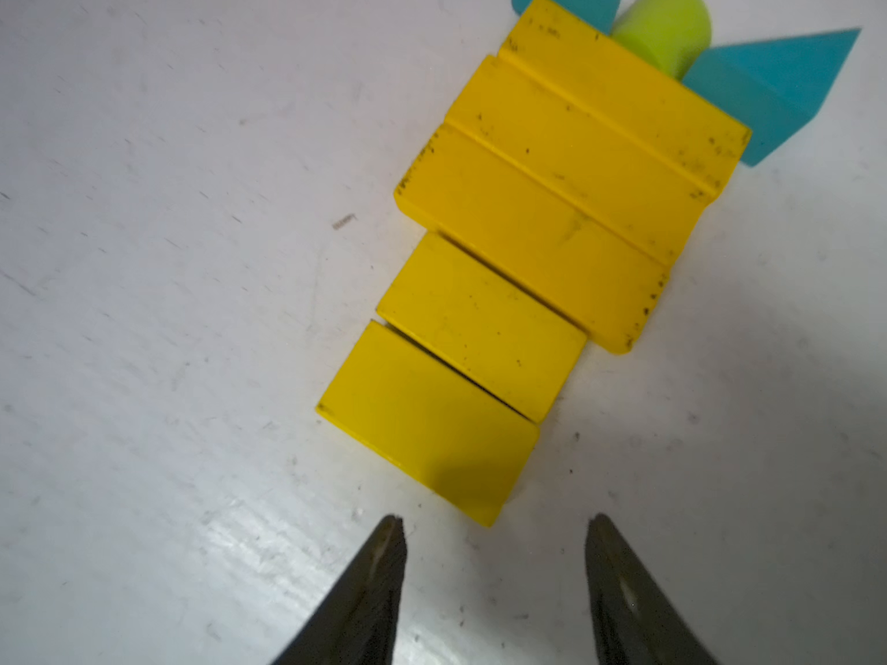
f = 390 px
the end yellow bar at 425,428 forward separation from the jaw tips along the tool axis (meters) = 0.03
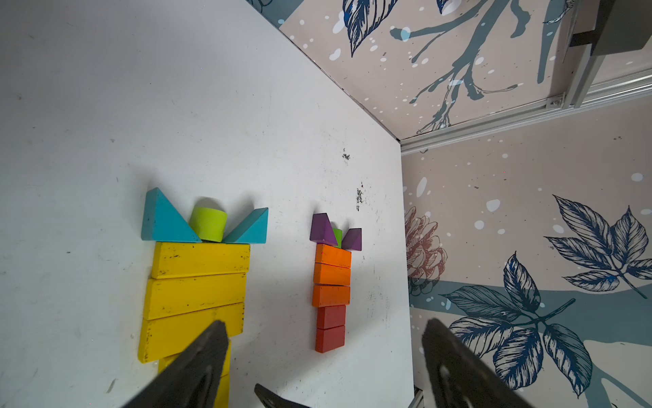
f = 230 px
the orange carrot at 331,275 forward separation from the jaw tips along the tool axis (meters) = 0.23
